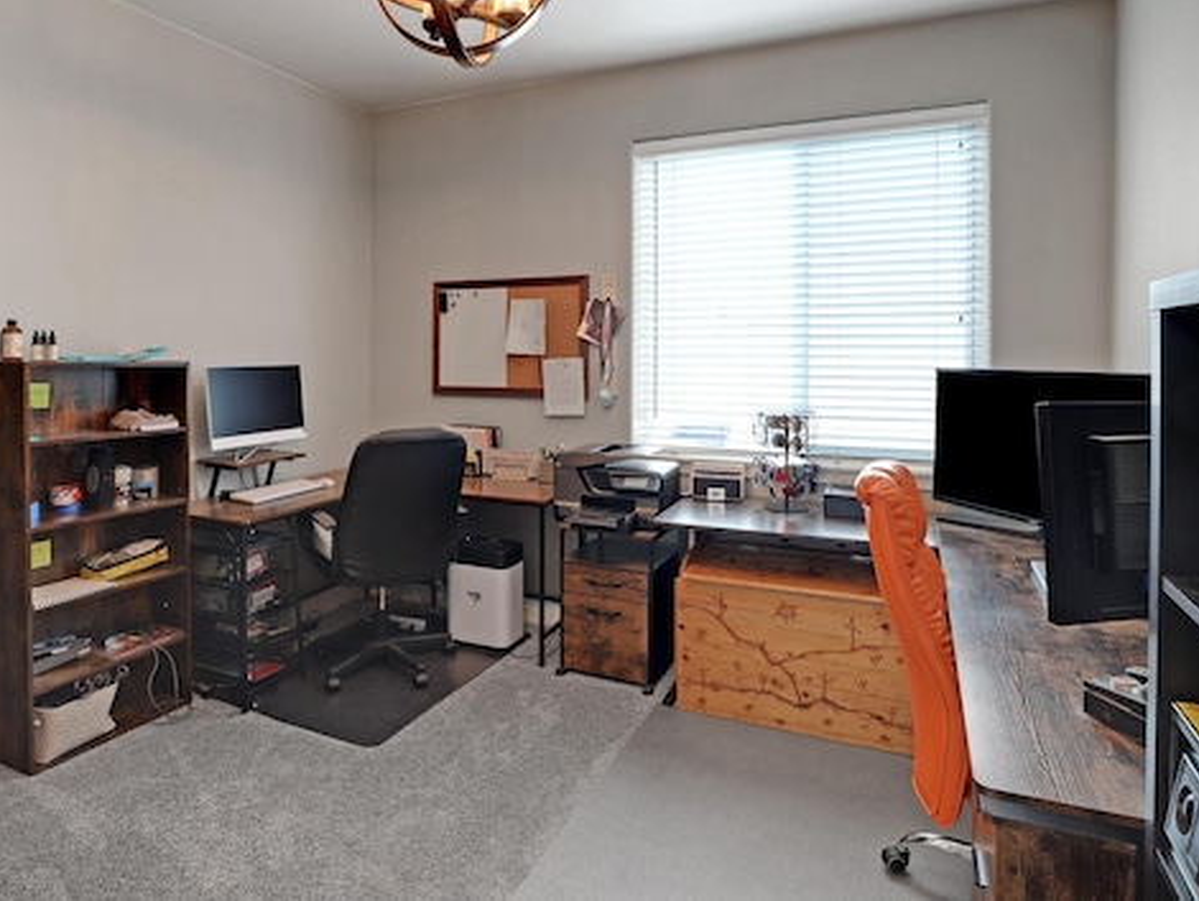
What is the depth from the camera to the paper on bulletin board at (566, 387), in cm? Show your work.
Edge pixels: (564, 356), (564, 418)
Real size parallel to the image plane ≈ 31.3 cm
Apparent size = 418 - 356 = 62 px
Focal length ≈ 750 px
Depth = focal length * real size / apparent size = 750 * 31.3 / 62 = 378.6 cm
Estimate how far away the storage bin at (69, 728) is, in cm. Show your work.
Edge pixels: (31, 749), (115, 723)
Real size parallel to the image plane ≈ 30.2 cm
Apparent size = sqrt((115 - 31)^2 + (749 - 723)^2) = 88 px
Depth = focal length * real size / apparent size = 750 * 30.2 / 88 = 257.4 cm
